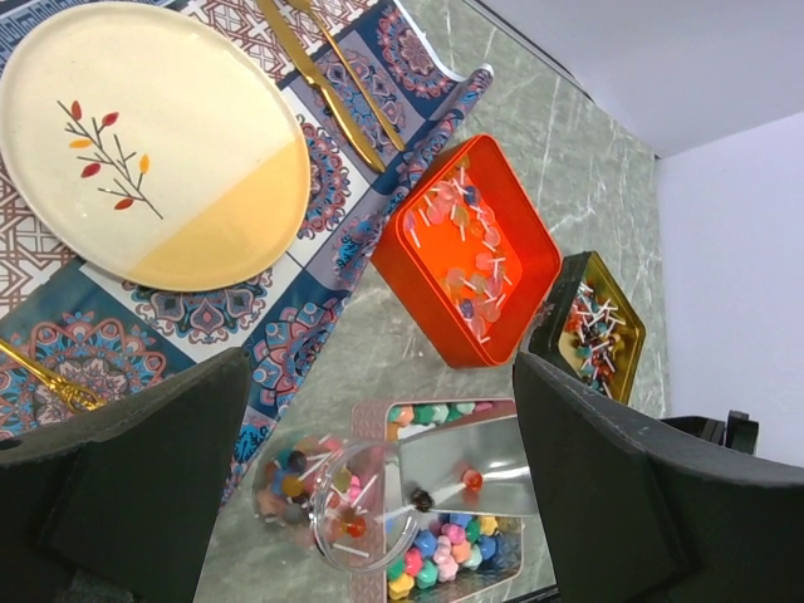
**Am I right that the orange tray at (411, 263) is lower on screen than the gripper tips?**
no

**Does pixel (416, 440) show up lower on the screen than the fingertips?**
yes

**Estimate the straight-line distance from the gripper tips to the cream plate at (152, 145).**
289 millimeters

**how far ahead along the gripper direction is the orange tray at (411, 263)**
224 millimeters

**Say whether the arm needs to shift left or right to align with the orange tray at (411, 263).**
right

